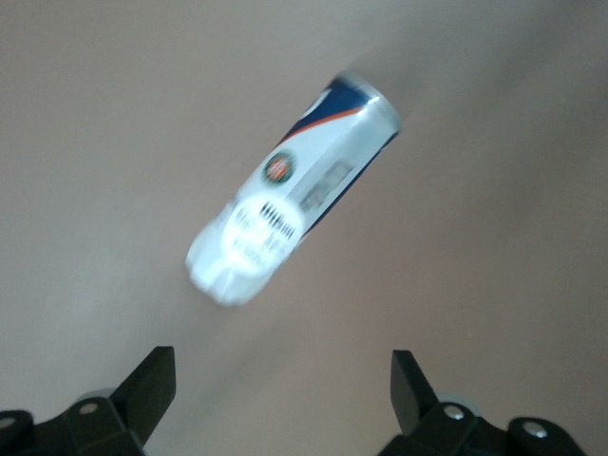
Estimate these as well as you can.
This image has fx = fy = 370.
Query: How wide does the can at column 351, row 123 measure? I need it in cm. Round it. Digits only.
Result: 7
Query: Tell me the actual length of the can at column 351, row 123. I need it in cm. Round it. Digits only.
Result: 22
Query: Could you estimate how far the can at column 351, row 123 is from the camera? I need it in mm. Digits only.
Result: 286
